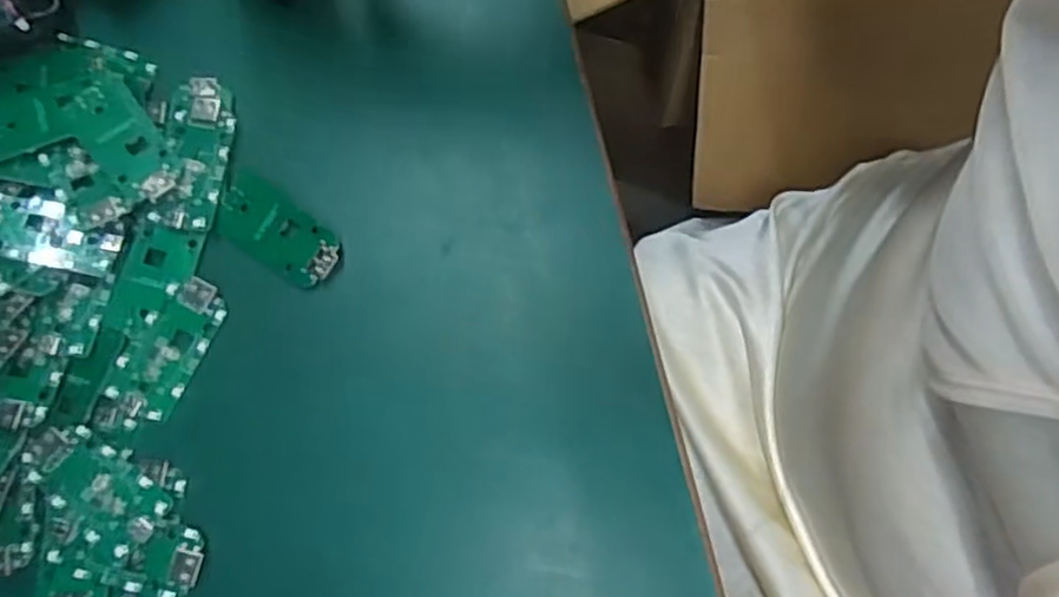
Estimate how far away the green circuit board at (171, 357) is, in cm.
34.7
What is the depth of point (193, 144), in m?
0.36
